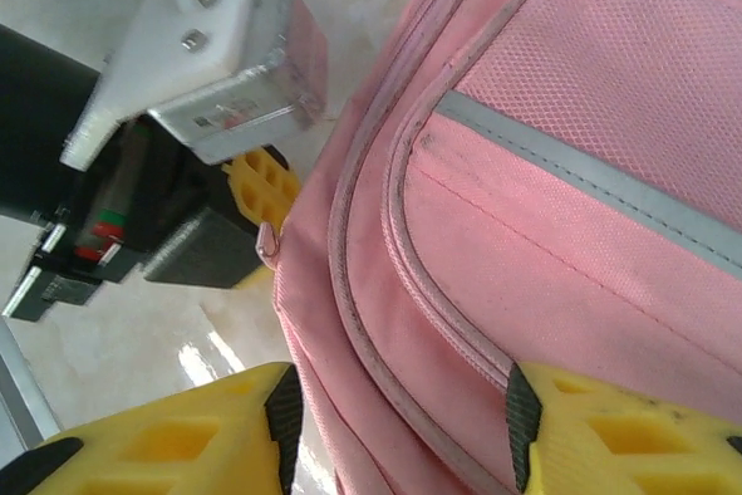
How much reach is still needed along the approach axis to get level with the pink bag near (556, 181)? 6.0 centimeters.
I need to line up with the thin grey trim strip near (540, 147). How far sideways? Right 4.0 centimeters.
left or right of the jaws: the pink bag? Right.
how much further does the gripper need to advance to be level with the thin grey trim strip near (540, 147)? 6.8 centimeters.
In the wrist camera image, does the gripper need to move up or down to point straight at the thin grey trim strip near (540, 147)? Up.
